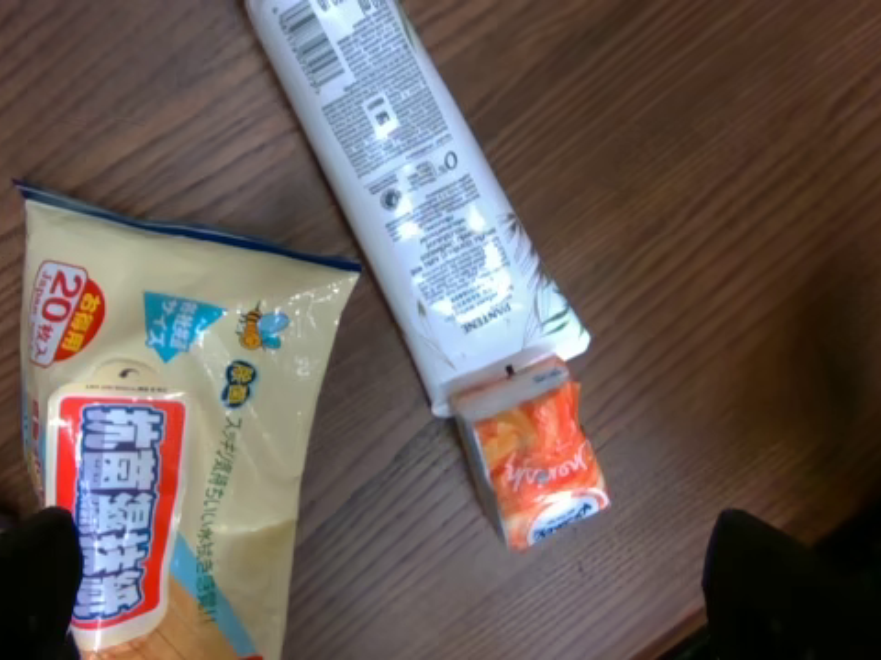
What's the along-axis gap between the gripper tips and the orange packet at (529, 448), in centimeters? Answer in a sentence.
Depth-wise, along the approach, the orange packet at (529, 448) lies in front of the fingers by 12.8 centimeters.
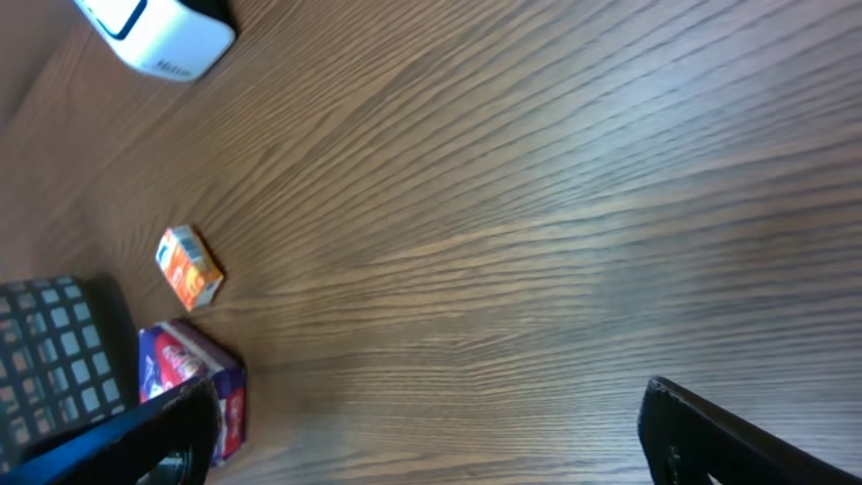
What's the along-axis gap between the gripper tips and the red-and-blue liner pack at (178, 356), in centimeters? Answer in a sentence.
Depth-wise, along the approach, the red-and-blue liner pack at (178, 356) lies in front of the fingers by 28.2 centimeters.
